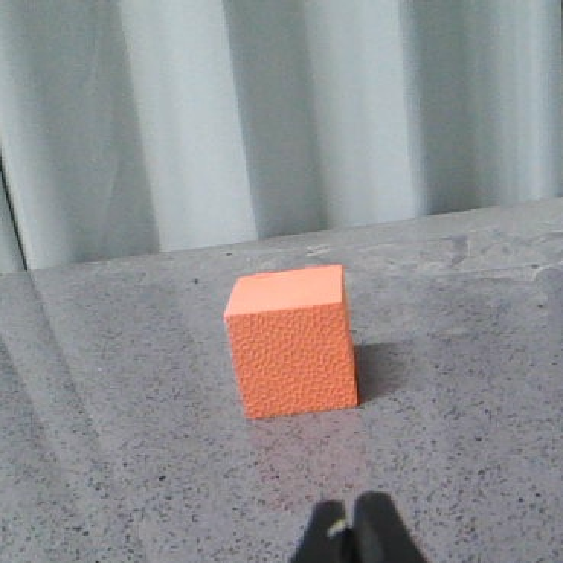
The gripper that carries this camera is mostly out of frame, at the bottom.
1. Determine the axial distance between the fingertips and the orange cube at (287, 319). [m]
0.242
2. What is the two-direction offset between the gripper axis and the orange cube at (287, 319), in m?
0.032 to the left and 0.041 down
